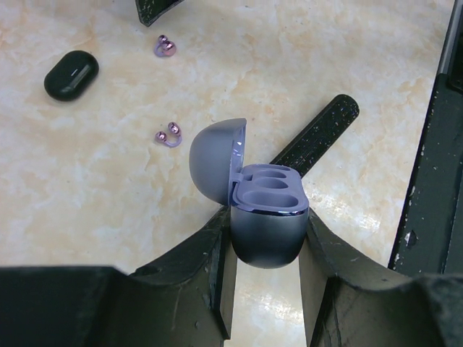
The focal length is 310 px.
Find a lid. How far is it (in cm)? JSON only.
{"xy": [218, 144], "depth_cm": 10.6}
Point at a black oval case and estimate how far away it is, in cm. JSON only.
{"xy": [69, 79], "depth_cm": 34.6}
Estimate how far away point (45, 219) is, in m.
0.32
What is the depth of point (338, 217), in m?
0.38
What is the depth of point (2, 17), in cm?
37.7
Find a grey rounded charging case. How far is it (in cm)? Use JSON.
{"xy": [258, 188], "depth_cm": 11.0}
